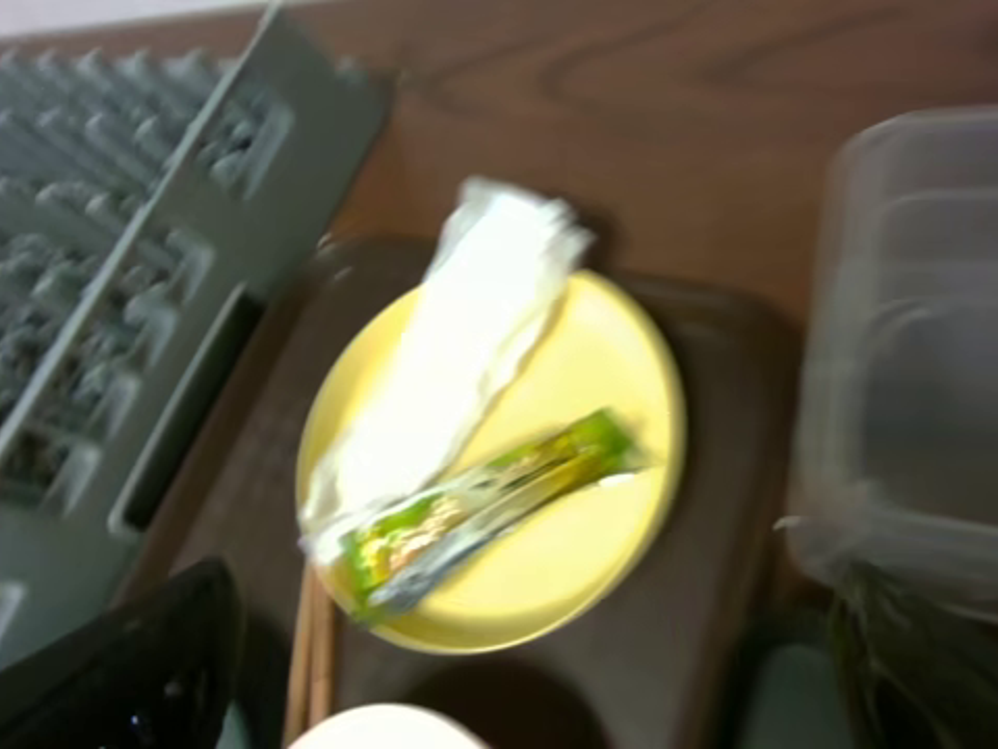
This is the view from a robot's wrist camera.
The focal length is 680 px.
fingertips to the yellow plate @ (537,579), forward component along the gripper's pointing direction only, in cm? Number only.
15.4
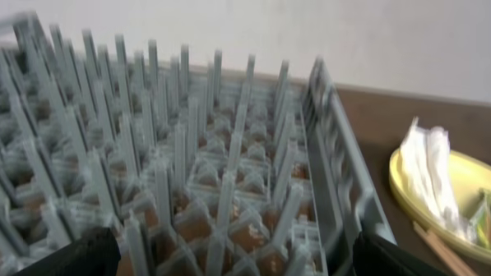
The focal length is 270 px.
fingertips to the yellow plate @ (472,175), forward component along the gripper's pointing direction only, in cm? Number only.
25.4
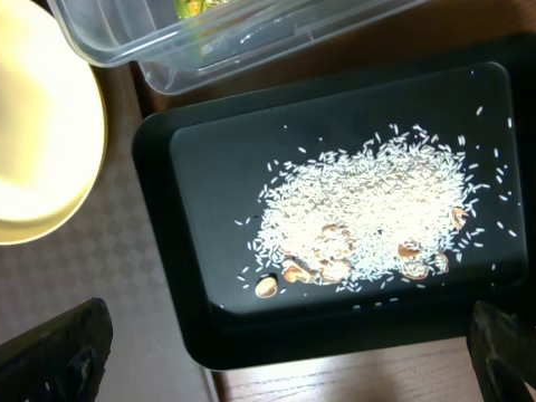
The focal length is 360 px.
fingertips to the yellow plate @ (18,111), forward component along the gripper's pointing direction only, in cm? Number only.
20.4
